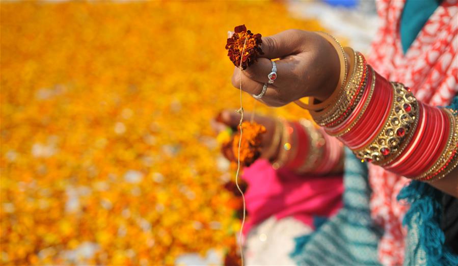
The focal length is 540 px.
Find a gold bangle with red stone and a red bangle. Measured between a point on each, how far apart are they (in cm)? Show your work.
Gold bangle with red stone: pixel (393, 128), depth ≈ 45.9 cm
Red bangle: pixel (371, 116), depth ≈ 46.1 cm
Difference across the image ≈ 2.1 cm
Depth difference = 46.1 - 45.9 = 0.2 cm
Straight-line distance = √(difference across the image² + depth difference²) = √(2.1² + 0.2²) = 2.1 cm
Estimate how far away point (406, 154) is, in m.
0.467
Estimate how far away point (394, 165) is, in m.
0.475
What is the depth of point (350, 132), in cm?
46.9
